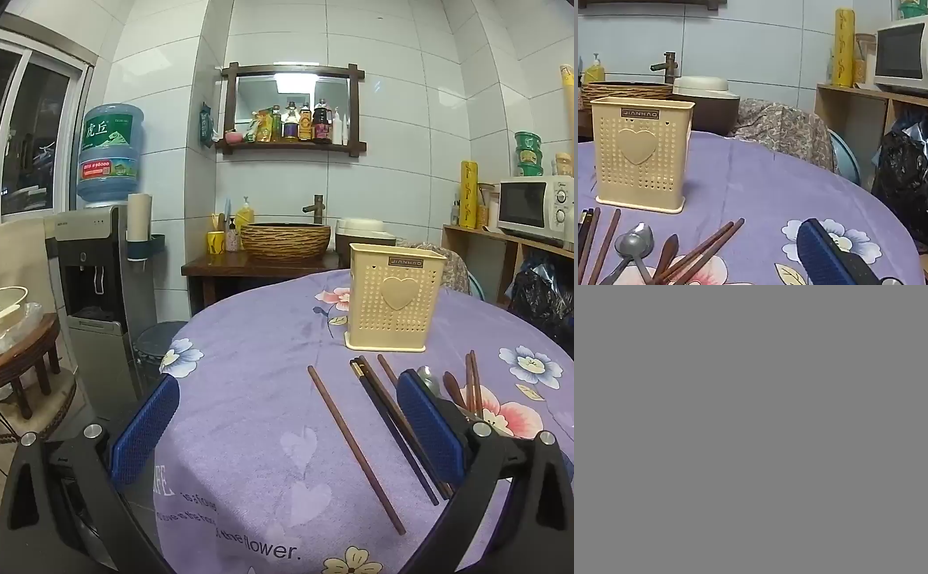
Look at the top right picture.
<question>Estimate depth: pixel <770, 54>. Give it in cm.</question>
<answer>Roughly 146.3 centimetres</answer>
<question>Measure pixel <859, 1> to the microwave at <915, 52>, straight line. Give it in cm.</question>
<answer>Roughly 65.0 centimetres</answer>
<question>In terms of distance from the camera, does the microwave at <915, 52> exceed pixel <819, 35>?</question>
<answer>No</answer>
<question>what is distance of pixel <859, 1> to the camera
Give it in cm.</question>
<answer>Roughly 139.5 centimetres</answer>
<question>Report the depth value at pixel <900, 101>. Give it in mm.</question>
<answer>Roughly 878 millimetres</answer>
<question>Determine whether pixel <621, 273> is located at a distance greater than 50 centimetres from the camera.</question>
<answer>No</answer>
